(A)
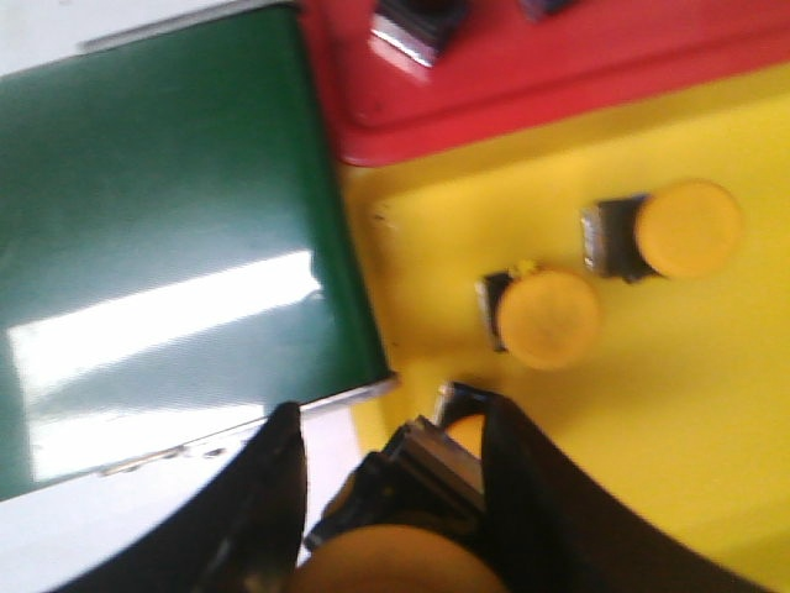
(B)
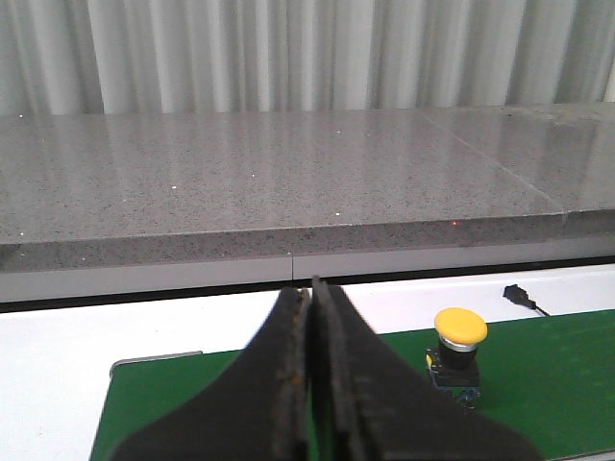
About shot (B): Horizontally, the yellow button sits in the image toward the right.
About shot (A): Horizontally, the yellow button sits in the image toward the right.
